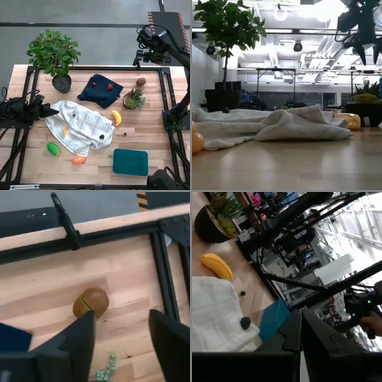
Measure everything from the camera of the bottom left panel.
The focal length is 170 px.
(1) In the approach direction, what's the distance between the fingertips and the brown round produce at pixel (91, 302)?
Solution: ~15.7 cm
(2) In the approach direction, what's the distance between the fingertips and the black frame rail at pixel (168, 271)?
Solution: ~22.4 cm
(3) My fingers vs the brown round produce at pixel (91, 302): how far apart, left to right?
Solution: 3.9 cm left
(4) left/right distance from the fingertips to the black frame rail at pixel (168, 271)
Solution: 10.4 cm right
